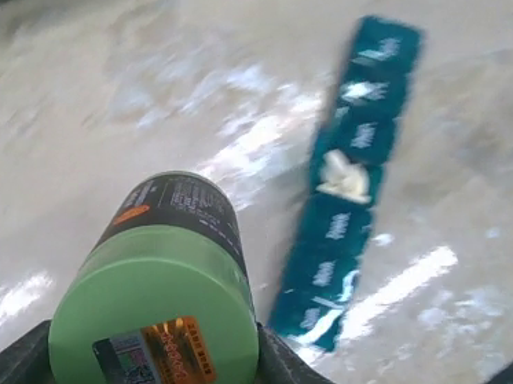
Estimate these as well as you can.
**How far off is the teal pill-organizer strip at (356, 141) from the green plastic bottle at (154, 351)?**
about 0.233 metres

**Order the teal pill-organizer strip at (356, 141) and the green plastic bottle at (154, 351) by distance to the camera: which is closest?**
the green plastic bottle

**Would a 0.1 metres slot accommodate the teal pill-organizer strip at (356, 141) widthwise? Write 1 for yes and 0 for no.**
1

